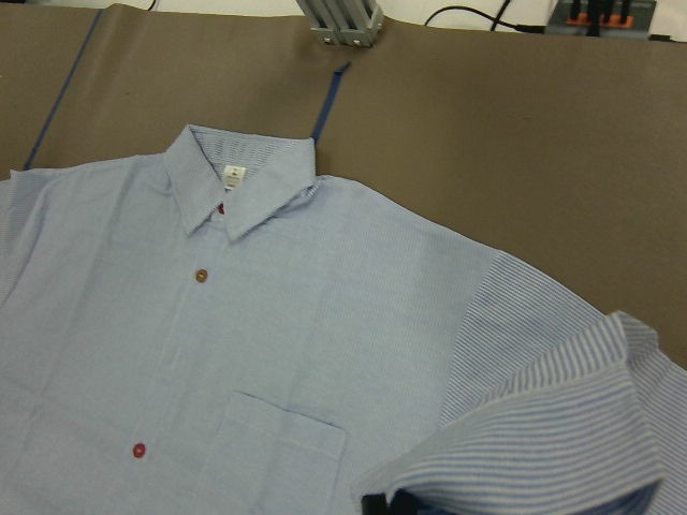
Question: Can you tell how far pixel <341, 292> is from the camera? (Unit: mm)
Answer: 421 mm.

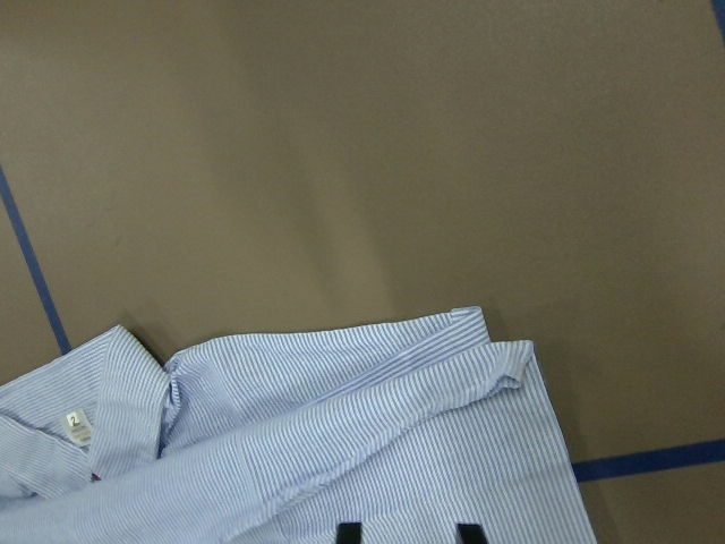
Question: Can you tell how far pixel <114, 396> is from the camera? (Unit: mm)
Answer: 328 mm.

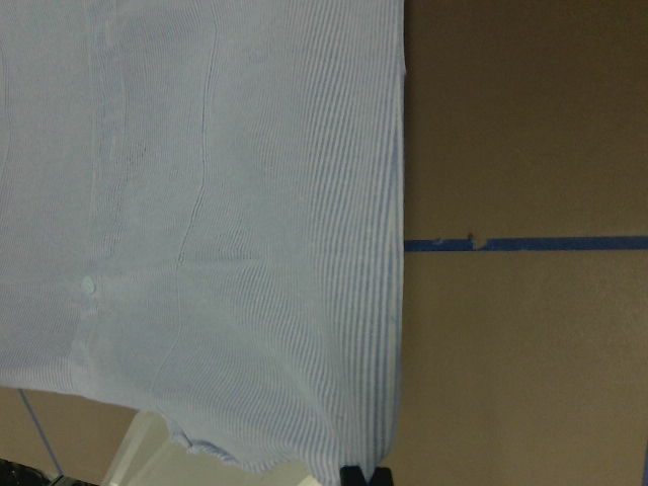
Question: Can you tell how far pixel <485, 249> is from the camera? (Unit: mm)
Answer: 349 mm.

